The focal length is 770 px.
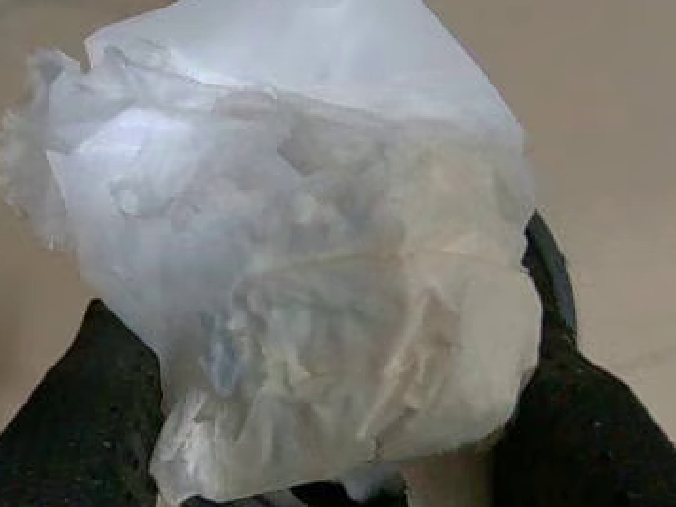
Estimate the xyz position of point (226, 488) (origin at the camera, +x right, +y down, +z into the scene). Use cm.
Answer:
(-1.1, 2.3, 7.4)

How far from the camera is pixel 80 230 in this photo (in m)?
0.083

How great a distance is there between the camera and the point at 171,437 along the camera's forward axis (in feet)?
0.241

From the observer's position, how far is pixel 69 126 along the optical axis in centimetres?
8.7

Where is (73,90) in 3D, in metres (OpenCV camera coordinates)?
(-0.031, -0.019, 0.087)

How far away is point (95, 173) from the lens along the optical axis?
83 millimetres

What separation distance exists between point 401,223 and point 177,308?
2.4cm

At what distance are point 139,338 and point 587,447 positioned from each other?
0.144 feet

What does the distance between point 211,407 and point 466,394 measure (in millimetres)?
24

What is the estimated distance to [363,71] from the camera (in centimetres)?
9.4

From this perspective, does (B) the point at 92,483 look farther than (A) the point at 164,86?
No

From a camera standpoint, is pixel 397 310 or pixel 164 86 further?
pixel 164 86

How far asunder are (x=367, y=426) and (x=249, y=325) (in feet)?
0.045

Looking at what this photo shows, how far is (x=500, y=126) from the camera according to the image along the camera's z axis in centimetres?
9.0

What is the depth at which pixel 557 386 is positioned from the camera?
7.6 cm

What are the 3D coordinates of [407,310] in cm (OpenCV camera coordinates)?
(0.6, 0.5, 6.4)

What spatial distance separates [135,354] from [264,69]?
3.9 centimetres

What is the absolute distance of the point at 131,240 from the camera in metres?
0.078

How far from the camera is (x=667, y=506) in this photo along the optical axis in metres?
0.064

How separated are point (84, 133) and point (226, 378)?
0.035 meters
